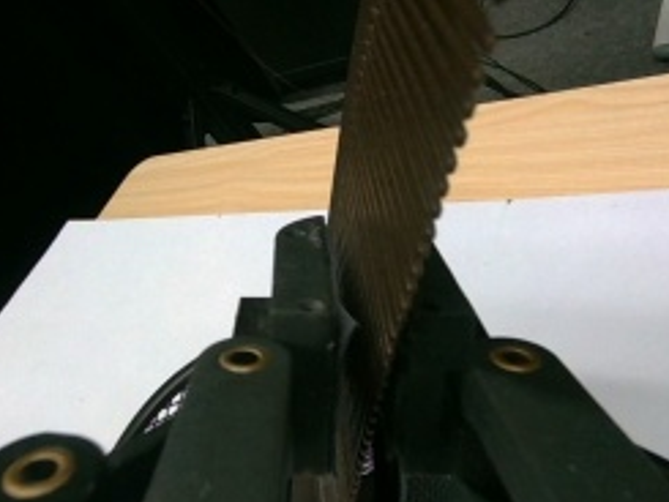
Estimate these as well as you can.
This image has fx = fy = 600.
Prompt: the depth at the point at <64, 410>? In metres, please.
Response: Maybe 0.35 metres.

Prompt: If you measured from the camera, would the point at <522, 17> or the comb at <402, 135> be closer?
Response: The comb at <402, 135> is in front.

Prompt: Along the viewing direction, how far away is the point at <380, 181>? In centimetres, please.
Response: I'd estimate 8 centimetres.

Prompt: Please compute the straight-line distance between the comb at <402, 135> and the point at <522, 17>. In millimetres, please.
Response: That's roughly 1613 millimetres.

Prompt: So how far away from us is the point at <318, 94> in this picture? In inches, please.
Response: Somewhere near 67 inches.

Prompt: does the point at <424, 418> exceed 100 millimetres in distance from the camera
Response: no

